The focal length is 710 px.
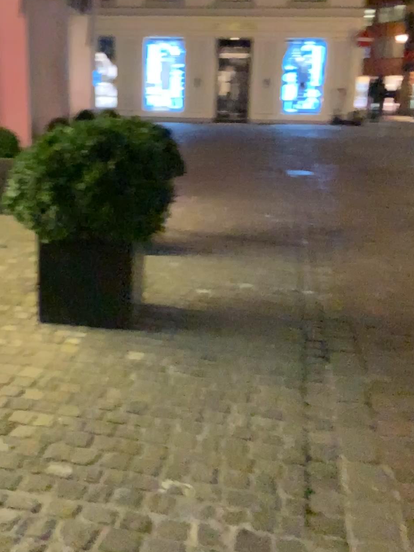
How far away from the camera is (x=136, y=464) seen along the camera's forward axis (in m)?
2.36

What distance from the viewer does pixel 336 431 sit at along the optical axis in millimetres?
2700

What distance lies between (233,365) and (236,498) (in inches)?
43.0

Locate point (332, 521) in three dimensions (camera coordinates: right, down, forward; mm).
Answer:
(376, 735, 2146)

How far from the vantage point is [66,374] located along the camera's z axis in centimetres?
301

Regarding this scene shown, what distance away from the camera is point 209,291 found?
4.33m

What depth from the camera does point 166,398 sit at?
2.89 metres

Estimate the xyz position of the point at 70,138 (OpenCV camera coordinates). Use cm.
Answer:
(-67, -67, 343)

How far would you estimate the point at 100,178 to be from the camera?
3.28 meters

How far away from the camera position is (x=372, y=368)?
330 cm

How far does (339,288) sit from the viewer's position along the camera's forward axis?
448cm

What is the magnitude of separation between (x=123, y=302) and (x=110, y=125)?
0.89 meters

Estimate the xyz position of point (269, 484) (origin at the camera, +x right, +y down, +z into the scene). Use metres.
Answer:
(0.20, 0.68, 2.31)

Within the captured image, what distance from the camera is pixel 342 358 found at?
3.40 metres

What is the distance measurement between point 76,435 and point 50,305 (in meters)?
1.22
